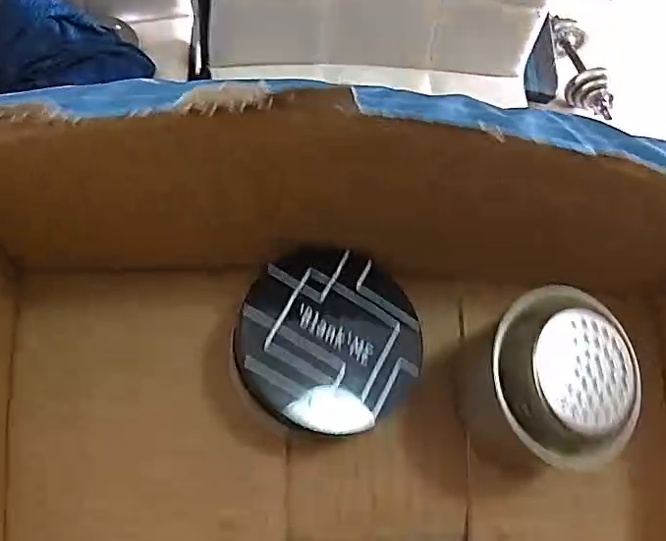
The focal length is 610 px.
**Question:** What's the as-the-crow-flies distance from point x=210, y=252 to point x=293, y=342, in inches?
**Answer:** 2 inches or so.

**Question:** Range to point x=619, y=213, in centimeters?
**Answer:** Around 22 centimeters.

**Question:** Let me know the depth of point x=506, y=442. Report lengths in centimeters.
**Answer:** Depth: 23 centimeters.

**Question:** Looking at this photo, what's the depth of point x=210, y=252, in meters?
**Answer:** It's 0.24 meters away.

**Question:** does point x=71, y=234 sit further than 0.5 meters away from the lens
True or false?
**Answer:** False

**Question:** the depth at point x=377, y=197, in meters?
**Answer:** I'd estimate 0.21 meters.

